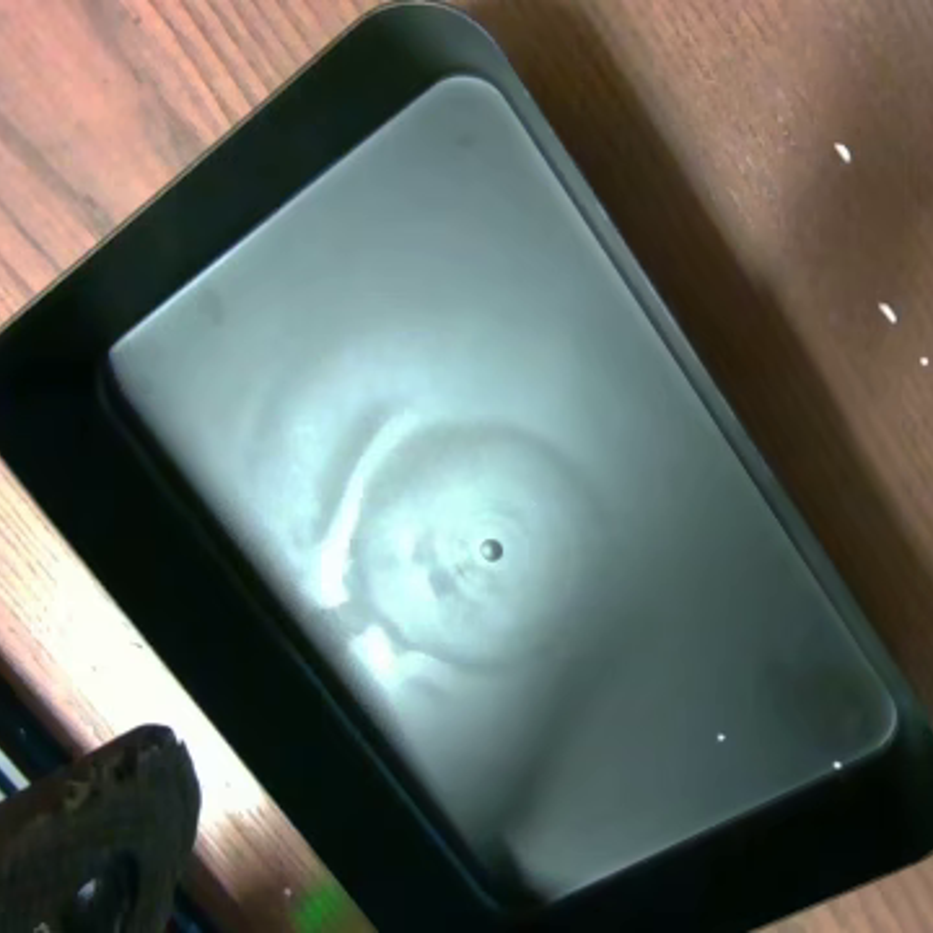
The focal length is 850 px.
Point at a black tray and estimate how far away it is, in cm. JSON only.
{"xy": [366, 431], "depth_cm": 27.0}
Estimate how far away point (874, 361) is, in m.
0.246
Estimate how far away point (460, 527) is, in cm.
27.4
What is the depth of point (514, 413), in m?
0.262
